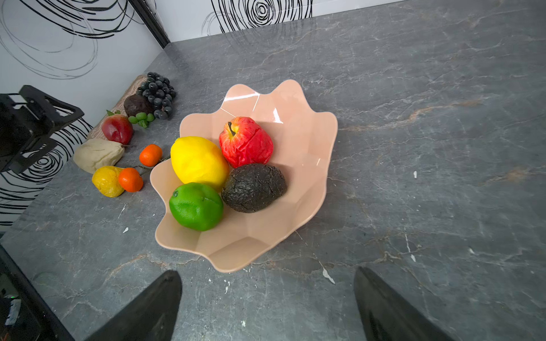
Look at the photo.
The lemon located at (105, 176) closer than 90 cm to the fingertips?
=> yep
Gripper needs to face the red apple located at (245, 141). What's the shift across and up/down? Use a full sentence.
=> Depth aside, aligning with the red apple located at (245, 141) needs a move of 2.4 cm to the left and 0.8 cm up.
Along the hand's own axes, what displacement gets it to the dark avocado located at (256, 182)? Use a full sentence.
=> The TCP reaches the dark avocado located at (256, 182) after a tool-frame translation of 0.9 cm to the left, 2.5 cm down and 12.8 cm forward.
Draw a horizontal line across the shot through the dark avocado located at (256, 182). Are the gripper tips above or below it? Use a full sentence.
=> The gripper tips appear below the dark avocado located at (256, 182) in the shot.
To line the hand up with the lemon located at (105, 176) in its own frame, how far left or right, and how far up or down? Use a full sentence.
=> To center the lemon located at (105, 176) on the tool axis, the gripper moves 28.8 cm to the left and 8.0 cm down.
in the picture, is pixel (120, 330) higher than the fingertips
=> Nope.
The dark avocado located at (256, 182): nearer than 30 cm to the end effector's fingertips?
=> yep
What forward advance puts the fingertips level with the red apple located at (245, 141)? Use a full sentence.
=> To be level with the red apple located at (245, 141), the gripper must still advance 16.9 cm.
